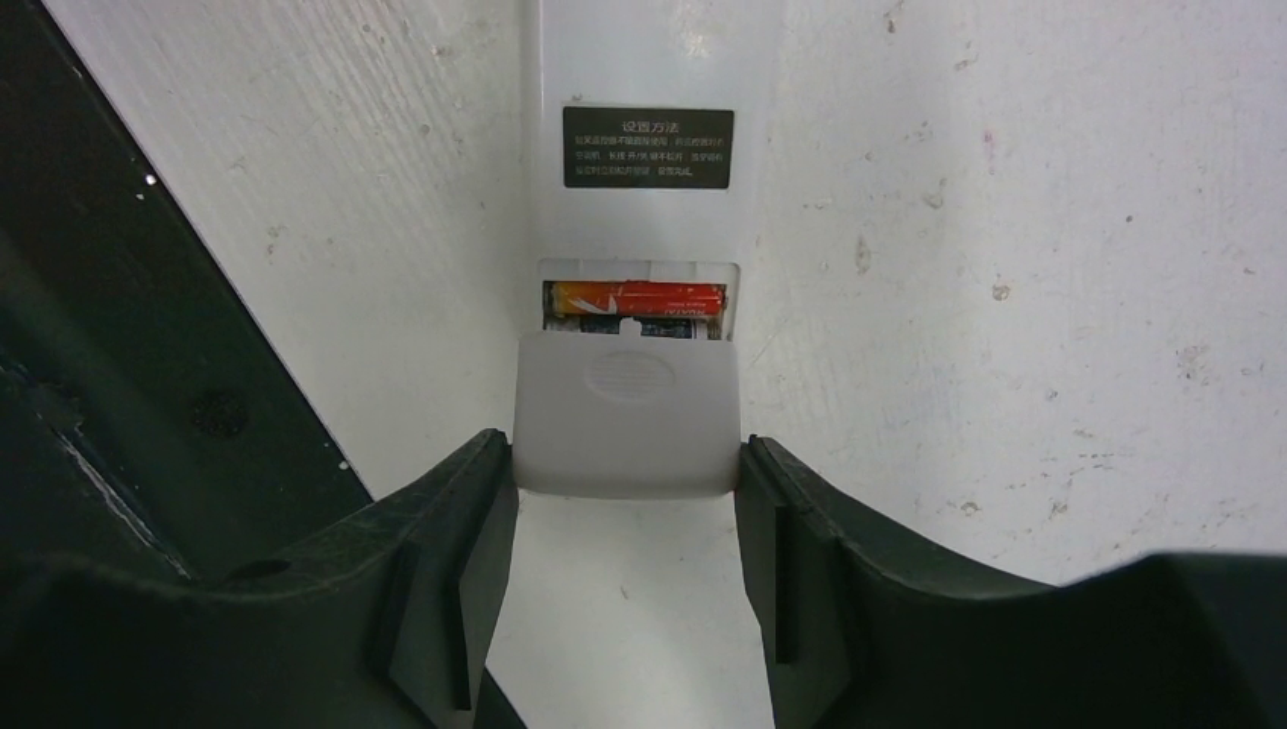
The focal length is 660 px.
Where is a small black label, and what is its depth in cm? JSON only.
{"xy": [632, 148], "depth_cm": 14.3}
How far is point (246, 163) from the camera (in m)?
0.153
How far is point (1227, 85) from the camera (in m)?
0.168
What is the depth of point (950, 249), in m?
0.181
